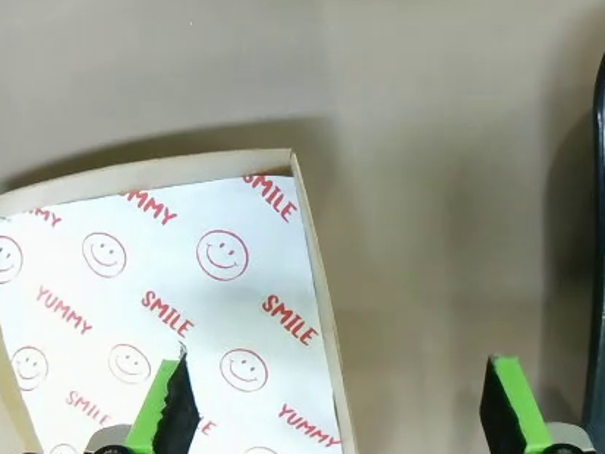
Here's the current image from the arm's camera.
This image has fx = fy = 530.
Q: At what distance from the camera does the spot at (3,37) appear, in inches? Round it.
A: approx. 7 in
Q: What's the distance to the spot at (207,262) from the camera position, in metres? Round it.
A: approx. 0.18 m
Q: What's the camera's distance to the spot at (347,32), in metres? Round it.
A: approx. 0.15 m
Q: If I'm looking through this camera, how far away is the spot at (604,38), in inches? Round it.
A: approx. 5 in
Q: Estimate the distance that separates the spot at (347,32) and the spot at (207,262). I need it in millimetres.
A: approx. 87 mm
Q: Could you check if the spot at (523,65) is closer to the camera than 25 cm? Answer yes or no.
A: yes
